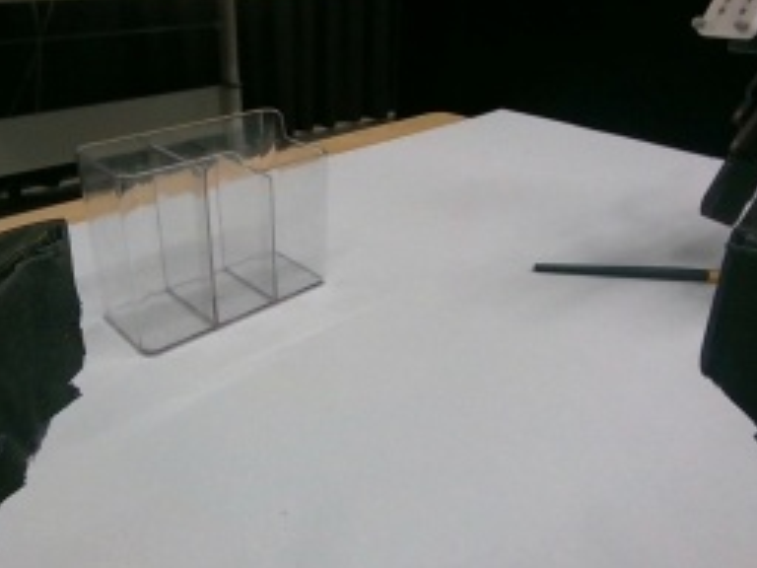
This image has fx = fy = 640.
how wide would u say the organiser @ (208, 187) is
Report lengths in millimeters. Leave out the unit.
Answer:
136
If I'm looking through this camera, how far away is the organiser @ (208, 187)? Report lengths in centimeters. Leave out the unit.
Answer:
33.0
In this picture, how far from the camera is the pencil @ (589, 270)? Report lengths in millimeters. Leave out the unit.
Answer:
424
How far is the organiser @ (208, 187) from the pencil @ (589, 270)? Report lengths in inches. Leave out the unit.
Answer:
10.1
